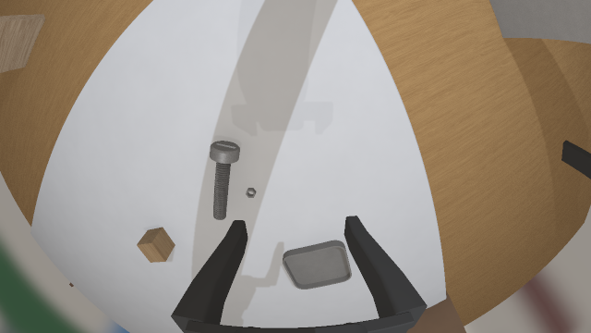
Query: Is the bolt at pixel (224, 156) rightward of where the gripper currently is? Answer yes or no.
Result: no
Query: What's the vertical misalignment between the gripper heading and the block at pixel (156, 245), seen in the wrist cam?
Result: 6.0 inches down
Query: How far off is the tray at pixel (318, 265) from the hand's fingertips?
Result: 10.5 inches
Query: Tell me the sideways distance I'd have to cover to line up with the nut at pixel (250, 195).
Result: 2.4 inches left
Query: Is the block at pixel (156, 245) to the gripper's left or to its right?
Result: left
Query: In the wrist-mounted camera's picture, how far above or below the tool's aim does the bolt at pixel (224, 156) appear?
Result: 0.4 inches up
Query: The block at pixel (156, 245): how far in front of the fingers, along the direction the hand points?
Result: 5.2 inches
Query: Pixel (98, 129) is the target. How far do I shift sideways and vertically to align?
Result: 13.1 inches left / 1.9 inches up
